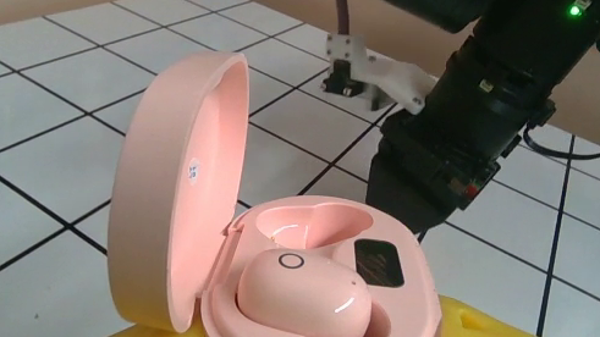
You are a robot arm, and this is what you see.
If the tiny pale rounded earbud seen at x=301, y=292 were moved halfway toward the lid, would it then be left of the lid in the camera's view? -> No
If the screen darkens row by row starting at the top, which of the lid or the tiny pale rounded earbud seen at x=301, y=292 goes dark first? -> The lid
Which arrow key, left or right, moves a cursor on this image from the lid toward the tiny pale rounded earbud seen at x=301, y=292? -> Right
